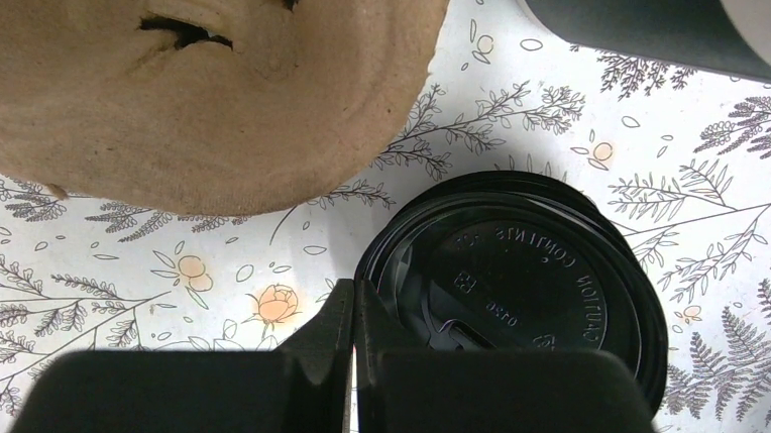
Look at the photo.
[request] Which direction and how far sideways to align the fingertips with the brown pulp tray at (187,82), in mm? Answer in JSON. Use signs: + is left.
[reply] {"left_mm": 34}
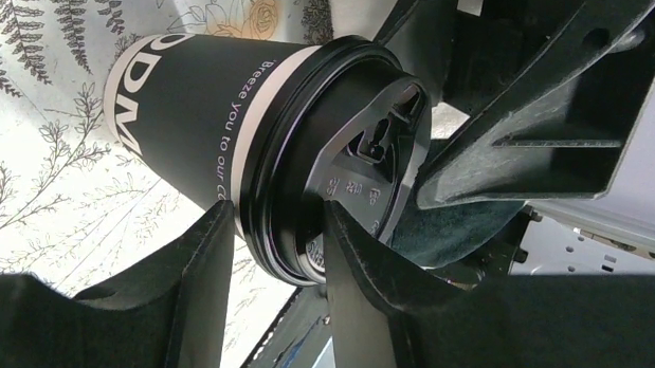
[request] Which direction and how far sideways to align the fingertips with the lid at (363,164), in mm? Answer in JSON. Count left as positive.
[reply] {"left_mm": -27}
